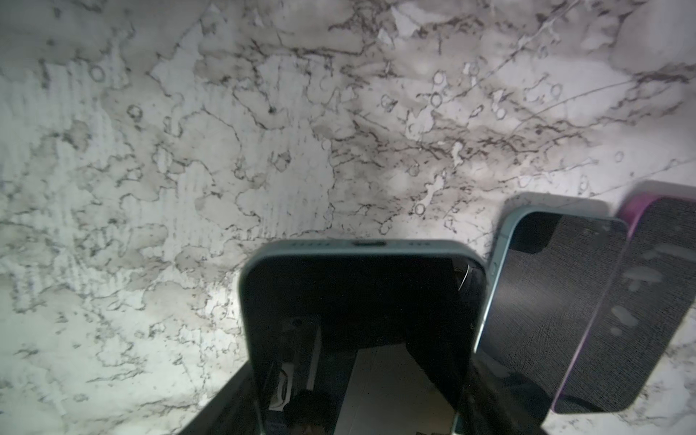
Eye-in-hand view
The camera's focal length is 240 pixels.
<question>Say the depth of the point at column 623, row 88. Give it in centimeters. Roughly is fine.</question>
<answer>12 centimeters.</answer>
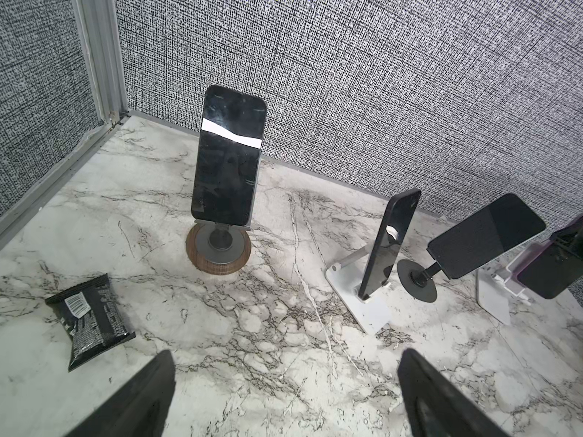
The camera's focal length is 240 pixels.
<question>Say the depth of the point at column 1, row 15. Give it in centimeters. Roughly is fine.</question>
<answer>29 centimeters.</answer>
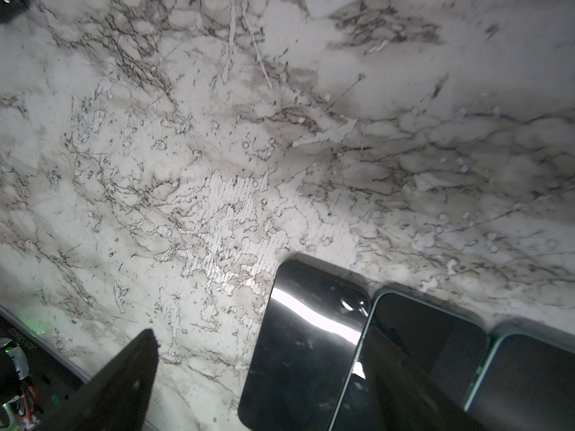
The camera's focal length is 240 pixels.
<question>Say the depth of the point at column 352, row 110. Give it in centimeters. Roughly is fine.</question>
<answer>18 centimeters.</answer>
